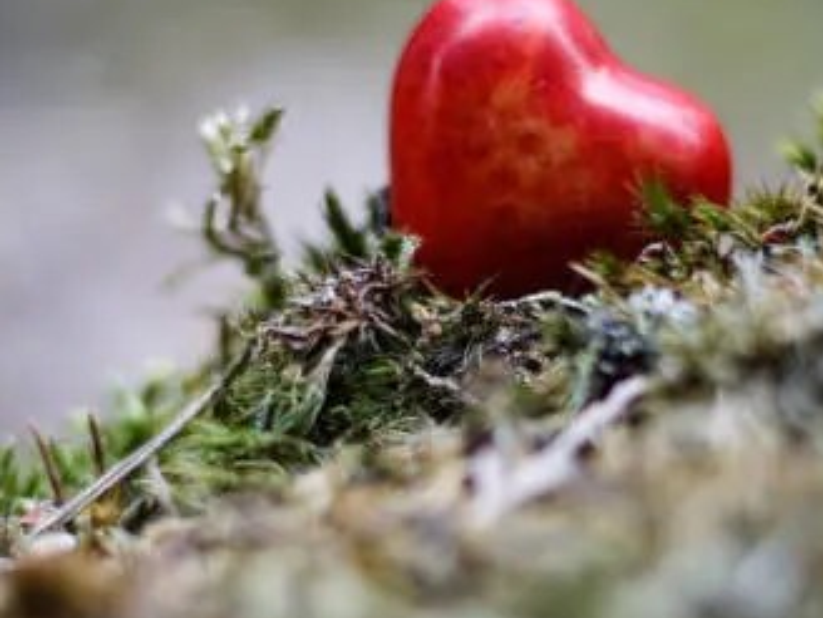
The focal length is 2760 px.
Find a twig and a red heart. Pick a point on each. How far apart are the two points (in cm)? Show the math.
Twig: pixel (139, 455), depth ≈ 29.4 cm
Red heart: pixel (533, 139), depth ≈ 30.8 cm
Difference in the image plane ≈ 5.5 cm
Depth difference = 30.8 - 29.4 = 1.4 cm
Total distance = sqrt(difference in the image plane^2 + depth difference^2) = sqrt(5.5^2 + 1.4^2) = 5.7 cm
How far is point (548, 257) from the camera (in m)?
0.31
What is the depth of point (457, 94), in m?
0.31
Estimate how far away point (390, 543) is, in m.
0.24
